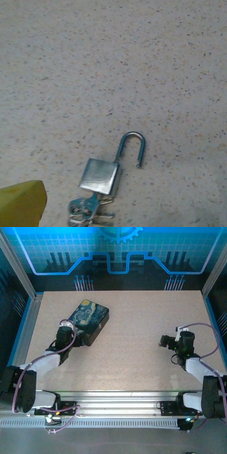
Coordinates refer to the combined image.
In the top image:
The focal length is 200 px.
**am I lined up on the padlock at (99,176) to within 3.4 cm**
No

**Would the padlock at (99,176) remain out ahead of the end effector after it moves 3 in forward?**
No

